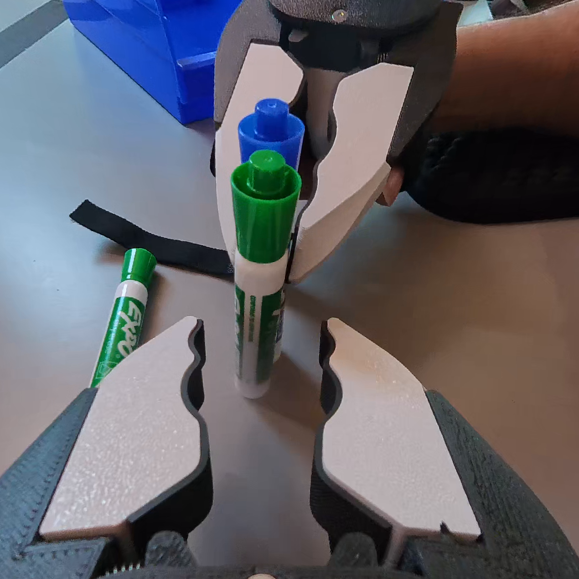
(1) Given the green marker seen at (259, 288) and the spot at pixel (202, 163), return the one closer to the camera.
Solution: green marker seen at (259, 288)
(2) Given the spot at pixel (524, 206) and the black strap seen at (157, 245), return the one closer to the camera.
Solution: black strap seen at (157, 245)
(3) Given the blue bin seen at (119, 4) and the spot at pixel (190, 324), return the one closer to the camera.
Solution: spot at pixel (190, 324)
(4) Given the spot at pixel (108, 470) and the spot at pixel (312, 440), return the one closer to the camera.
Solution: spot at pixel (108, 470)
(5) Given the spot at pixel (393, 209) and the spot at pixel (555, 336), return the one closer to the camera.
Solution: spot at pixel (555, 336)
